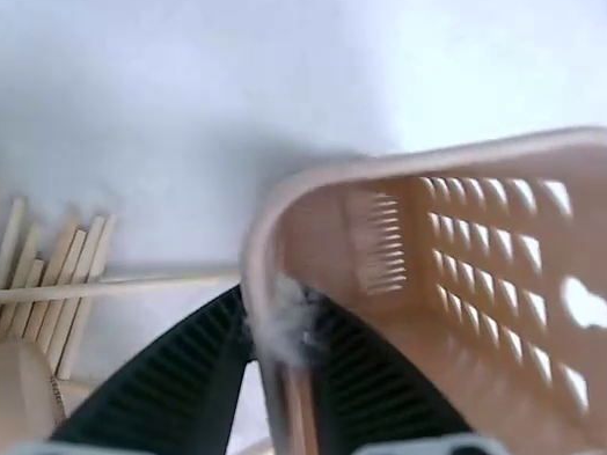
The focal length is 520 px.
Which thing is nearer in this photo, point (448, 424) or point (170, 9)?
point (448, 424)

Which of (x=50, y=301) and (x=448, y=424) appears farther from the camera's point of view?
(x=50, y=301)

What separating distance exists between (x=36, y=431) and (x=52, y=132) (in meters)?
0.12

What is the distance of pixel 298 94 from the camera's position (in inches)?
9.73

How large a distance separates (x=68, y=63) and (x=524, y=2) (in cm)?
22.8

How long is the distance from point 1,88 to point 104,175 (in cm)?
5.2

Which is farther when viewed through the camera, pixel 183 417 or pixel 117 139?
pixel 117 139

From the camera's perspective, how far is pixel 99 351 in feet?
0.75

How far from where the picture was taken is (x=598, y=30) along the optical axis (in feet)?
0.96

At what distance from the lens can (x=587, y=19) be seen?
29.0cm

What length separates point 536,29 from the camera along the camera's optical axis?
281 millimetres

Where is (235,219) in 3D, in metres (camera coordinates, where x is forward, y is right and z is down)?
(0.243, -0.032, -0.004)

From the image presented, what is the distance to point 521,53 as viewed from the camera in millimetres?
280

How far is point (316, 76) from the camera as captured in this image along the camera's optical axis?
249 mm

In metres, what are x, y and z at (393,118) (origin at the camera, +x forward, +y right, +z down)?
(0.261, 0.045, -0.054)

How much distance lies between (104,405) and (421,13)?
23.9 cm

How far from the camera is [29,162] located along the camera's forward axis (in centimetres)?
21.8
